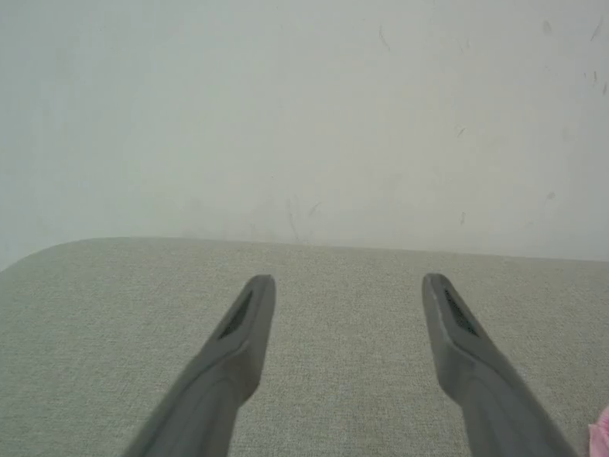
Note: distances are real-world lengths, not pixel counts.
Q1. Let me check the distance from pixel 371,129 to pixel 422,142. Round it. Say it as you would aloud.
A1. Three inches.

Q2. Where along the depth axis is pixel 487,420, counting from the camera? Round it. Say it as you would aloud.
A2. Two inches.

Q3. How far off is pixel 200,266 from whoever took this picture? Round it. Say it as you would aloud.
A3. Sixteen inches.

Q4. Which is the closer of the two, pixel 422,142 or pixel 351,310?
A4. Pixel 351,310.

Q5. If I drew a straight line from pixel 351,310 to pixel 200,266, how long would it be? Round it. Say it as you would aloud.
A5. Seven inches.

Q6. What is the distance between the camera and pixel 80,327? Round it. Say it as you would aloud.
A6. Thirteen inches.

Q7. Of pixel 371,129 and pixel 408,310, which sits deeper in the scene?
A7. Pixel 371,129.

